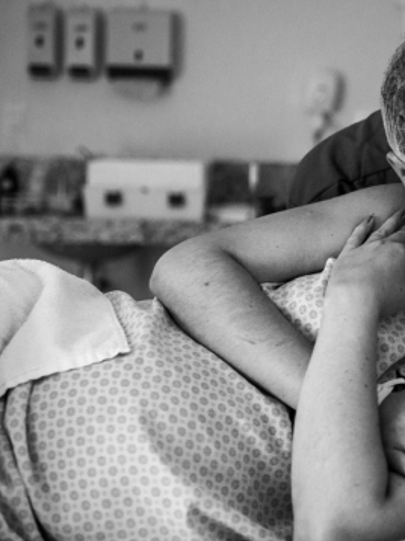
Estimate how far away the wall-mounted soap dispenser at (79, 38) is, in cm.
395.7
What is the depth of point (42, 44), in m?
3.951
